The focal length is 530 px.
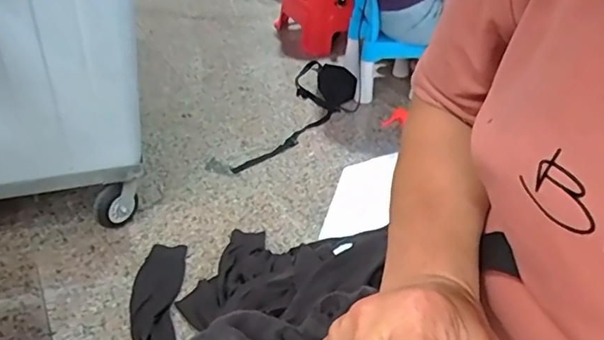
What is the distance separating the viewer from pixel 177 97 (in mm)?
1838

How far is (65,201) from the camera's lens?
135.0 centimetres

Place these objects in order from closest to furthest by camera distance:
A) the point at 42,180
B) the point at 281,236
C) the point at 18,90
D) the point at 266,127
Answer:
the point at 18,90 → the point at 42,180 → the point at 281,236 → the point at 266,127

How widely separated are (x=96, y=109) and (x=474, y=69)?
101.8cm

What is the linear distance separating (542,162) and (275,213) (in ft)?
3.908

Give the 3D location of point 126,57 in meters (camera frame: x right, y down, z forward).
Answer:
(-0.375, -0.241, 1.136)

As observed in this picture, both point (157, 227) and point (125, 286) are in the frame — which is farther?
point (157, 227)

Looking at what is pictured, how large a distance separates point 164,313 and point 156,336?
0.058 metres

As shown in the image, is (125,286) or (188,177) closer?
(125,286)

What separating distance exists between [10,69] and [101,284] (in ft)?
1.599

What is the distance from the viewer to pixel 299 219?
1.370 metres

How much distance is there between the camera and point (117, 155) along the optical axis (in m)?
1.236

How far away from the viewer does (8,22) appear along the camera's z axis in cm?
92.4

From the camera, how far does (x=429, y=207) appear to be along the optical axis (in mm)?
311

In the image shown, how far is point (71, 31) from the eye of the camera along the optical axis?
1.011 metres

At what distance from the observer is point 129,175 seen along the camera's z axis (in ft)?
4.065

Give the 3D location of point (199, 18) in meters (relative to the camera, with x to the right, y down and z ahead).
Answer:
(-0.470, -0.694, 2.433)

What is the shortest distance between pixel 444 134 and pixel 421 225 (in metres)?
0.075

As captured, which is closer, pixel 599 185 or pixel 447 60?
pixel 599 185

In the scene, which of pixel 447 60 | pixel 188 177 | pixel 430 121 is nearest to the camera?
pixel 447 60

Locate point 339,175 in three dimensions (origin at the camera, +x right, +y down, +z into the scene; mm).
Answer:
(108, 17, 1511)

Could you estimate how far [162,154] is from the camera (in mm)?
1570

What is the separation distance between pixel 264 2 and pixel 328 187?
1499 mm
